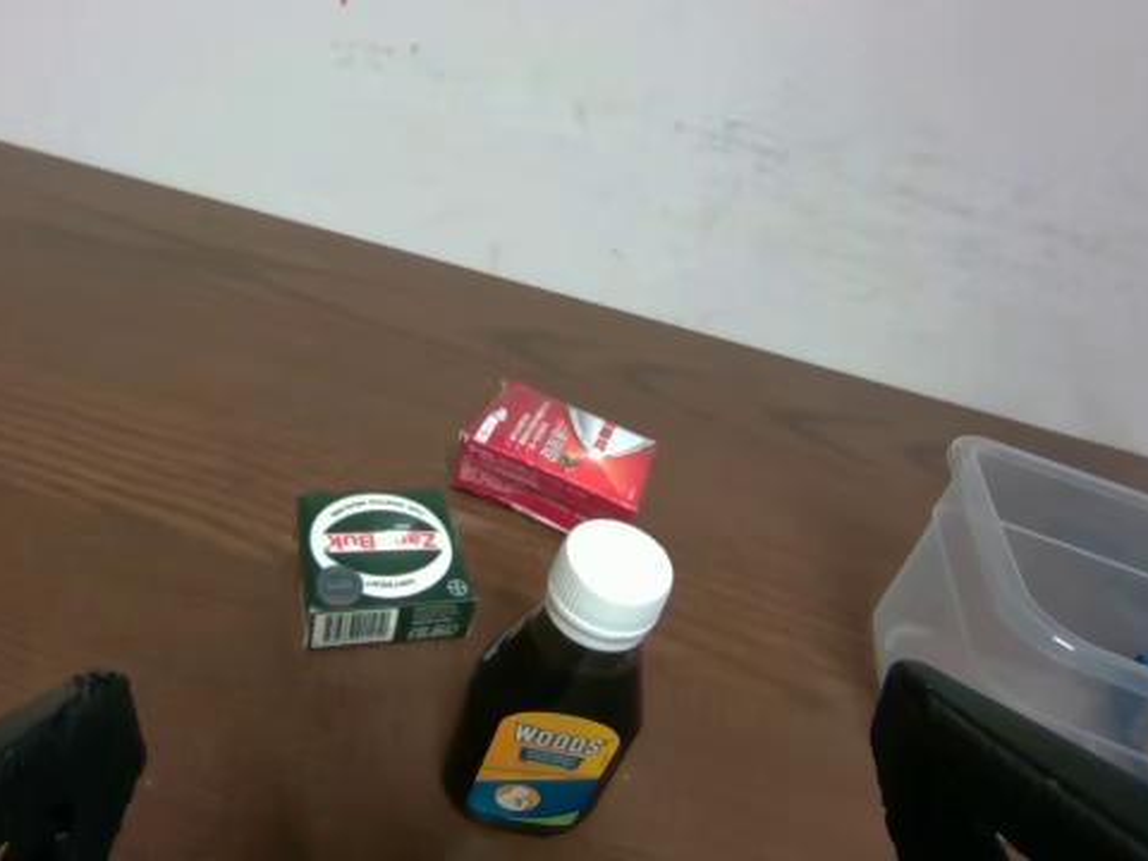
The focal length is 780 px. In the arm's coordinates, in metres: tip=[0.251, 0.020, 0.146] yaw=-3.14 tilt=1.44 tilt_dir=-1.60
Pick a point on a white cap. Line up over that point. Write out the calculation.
White cap: at (613, 572)
Going straight down, the gripper lands: below the picture
Offset right in the picture ≈ 0.045 m
Offset up in the picture ≈ 0.083 m
Picture right, in the arm's axes = (cos(yaw), sin(yaw)) = (cos(-3.14), sin(-3.14)) = (-1.000, -0.002)
Picture up, in the arm's axes = (-sin(yaw), cos(yaw)) = (0.002, -1.000)
Move = offset right × picture right + offset up × picture up = 0.045 × (-1.000, -0.002) + 0.083 × (0.002, -1.000) = (-0.045, -0.083) m
Goal = tip + move = (0.251, 0.020) + (-0.045, -0.083) = (0.206, -0.063) m
Length of the move = √((-0.045)² + (-0.083)²) = 0.094 m
Lined up before the move (within 0.02 m)? 0.094 ≥ 0.02, so no
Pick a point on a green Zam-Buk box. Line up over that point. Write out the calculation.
Green Zam-Buk box: at (383, 572)
Going straight down, the gripper lands: below the picture
Offset right in the picture ≈ -0.007 m
Offset up in the picture ≈ 0.155 m
Picture right, in the arm's axes = (cos(yaw), sin(yaw)) = (cos(-3.14), sin(-3.14)) = (-1.000, -0.002)
Picture up, in the arm's axes = (-sin(yaw), cos(yaw)) = (0.002, -1.000)
Move = offset right × picture right + offset up × picture up = -0.007 × (-1.000, -0.002) + 0.155 × (0.002, -1.000) = (0.007, -0.155) m
Goal = tip + move = (0.251, 0.020) + (0.007, -0.155) = (0.258, -0.135) m
Length of the move = √(0.007² + (-0.155)²) = 0.155 m
Lined up before the move (within 0.02 m)? 0.155 ≥ 0.02, so no
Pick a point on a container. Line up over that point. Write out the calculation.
Container: at (1070, 575)
Going straight down, the gripper lands: below the picture
Offset right in the picture ≈ 0.256 m
Offset up in the picture ≈ 0.163 m
Picture right, in the arm's axes = (cos(yaw), sin(yaw)) = (cos(-3.14), sin(-3.14)) = (-1.000, -0.002)
Picture up, in the arm's axes = (-sin(yaw), cos(yaw)) = (0.002, -1.000)
Move = offset right × picture right + offset up × picture up = 0.256 × (-1.000, -0.002) + 0.163 × (0.002, -1.000) = (-0.256, -0.164) m
Goal = tip + move = (0.251, 0.020) + (-0.256, -0.164) = (-0.005, -0.144) m
Length of the move = √((-0.256)² + (-0.164)²) = 0.304 m
Lined up before the move (within 0.02 m)? 0.304 ≥ 0.02, so no
